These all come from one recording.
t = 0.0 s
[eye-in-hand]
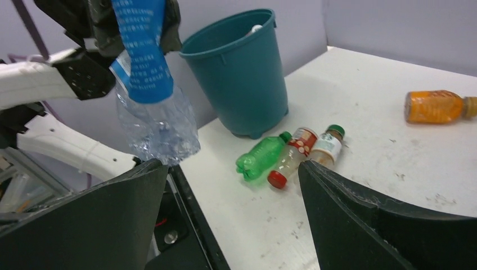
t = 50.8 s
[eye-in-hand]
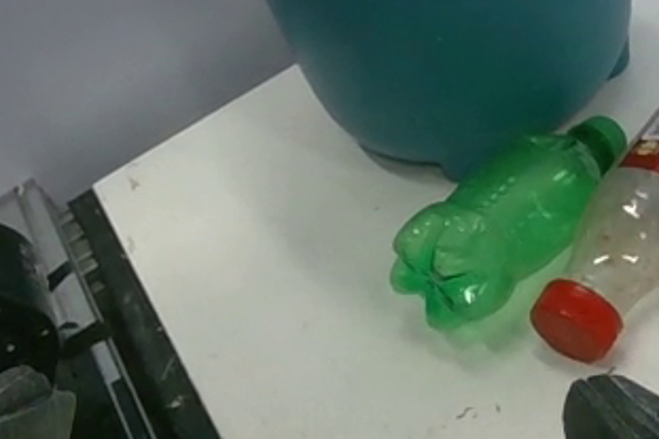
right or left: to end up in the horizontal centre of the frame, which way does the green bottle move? Left
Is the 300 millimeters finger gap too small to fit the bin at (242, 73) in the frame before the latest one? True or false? False
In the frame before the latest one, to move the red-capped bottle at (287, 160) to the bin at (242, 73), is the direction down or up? Up
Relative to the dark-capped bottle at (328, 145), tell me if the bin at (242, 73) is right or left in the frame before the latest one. Left
